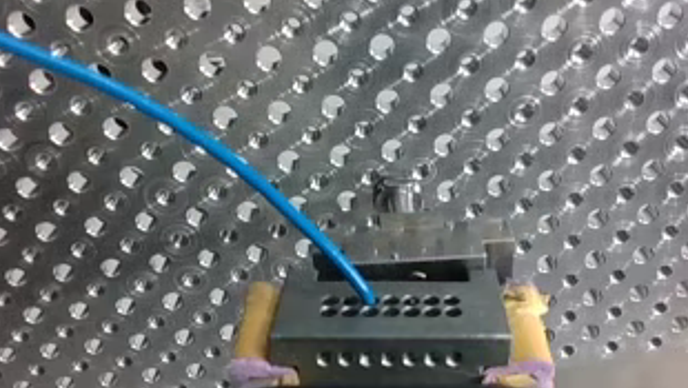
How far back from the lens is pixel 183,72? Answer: That's 9.5 in.
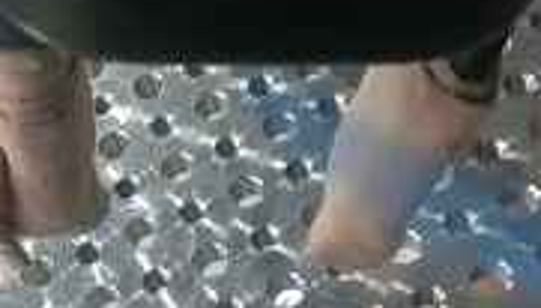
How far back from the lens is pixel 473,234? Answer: That's 8.4 in.
